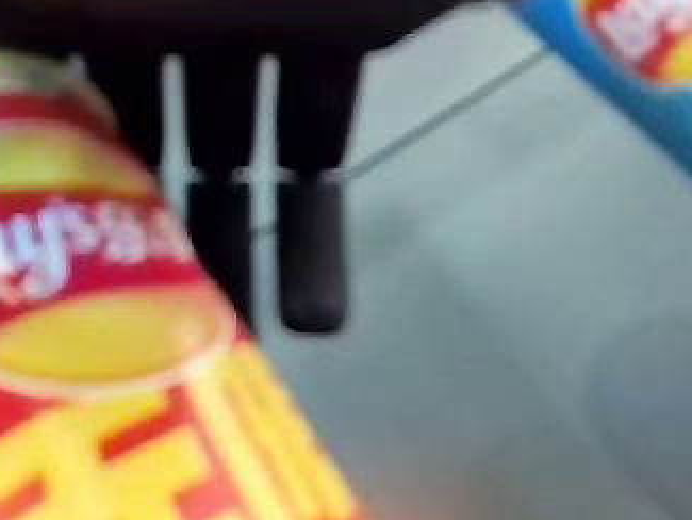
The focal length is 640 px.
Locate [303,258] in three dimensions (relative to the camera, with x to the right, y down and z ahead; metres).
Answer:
(-0.009, 0.000, 0.129)

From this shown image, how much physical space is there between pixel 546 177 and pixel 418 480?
135 millimetres

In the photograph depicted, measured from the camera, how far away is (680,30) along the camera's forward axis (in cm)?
14.8

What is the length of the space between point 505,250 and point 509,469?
8.3cm

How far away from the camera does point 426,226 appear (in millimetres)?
285

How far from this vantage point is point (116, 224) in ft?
0.246

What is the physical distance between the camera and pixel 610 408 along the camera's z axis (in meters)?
0.261

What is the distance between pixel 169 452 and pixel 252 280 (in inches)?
2.84

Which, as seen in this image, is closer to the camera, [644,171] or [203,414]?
[203,414]

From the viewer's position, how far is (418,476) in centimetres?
25.2

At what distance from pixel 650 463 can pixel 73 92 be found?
0.782ft

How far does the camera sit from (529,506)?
0.819ft

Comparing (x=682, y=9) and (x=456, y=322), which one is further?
(x=456, y=322)

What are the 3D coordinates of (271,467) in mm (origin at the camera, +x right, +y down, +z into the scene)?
(-8, 22, 70)

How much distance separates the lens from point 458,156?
0.297 m

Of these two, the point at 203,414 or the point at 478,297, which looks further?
the point at 478,297

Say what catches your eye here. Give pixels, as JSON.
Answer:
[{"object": "tall red cardboard crisp tube", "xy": [111, 465]}]

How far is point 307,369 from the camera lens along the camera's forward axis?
26.4 cm
